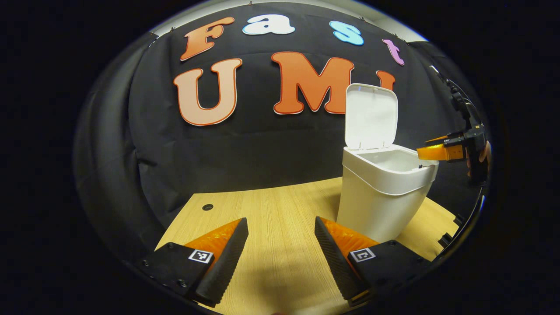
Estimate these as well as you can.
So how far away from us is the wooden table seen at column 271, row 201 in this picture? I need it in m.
0.586
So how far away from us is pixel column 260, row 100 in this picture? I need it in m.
0.462
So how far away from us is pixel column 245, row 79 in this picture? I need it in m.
0.410
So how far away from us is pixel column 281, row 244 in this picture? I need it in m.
0.367
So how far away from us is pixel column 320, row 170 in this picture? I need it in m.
0.675
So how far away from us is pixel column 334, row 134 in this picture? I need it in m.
0.587
